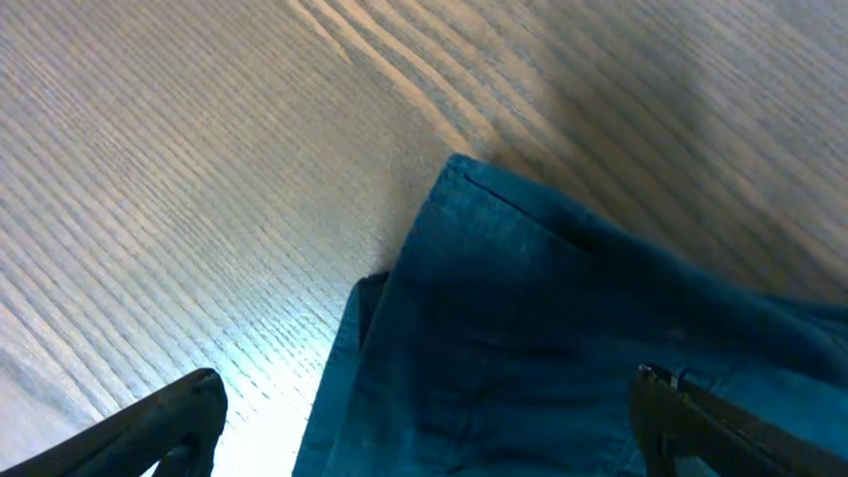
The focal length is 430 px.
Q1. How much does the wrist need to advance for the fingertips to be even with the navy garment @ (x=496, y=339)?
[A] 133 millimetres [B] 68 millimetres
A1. B

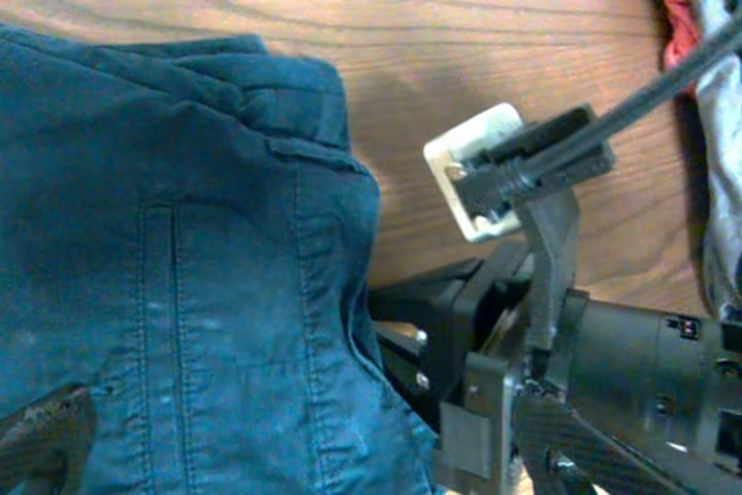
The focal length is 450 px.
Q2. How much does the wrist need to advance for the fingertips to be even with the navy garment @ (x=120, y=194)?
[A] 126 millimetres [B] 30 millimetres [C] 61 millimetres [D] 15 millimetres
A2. A

